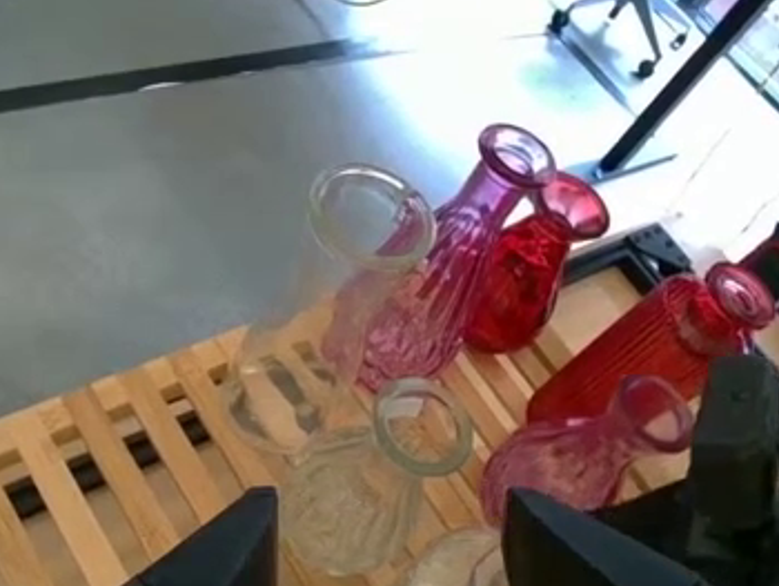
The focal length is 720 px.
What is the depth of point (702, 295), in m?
0.340
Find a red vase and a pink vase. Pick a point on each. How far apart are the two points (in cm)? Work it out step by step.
Red vase: pixel (517, 295), depth ≈ 39.5 cm
Pink vase: pixel (421, 319), depth ≈ 35.3 cm
Gap across the image ≈ 6.1 cm
Depth gap = 39.5 - 35.3 = 4.2 cm
Straight-line distance = √(gap across the image² + depth gap²) = √(6.1² + 4.2²) = 7.4 cm
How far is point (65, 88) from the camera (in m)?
1.878
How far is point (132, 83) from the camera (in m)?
1.977
